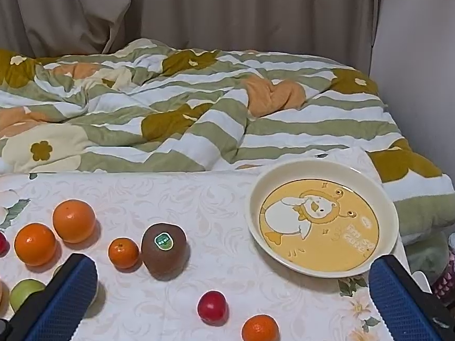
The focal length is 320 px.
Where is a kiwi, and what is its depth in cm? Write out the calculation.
Location: (164, 251)
Edges: (141, 251), (188, 251)
Size in pixels = 188 - 141 = 47 px
Real size ~ 5.3 cm
Distance = focal length * real size / size in pixels = 320 * 5.3 / 47 = 36.1 cm
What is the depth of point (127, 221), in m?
0.42
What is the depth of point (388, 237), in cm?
36.2
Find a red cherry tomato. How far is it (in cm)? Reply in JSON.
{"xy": [212, 308], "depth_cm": 30.5}
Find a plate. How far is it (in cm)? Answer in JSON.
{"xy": [322, 213], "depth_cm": 42.4}
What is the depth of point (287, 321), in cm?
31.3
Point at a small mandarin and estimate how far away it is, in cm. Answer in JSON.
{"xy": [123, 253], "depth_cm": 34.9}
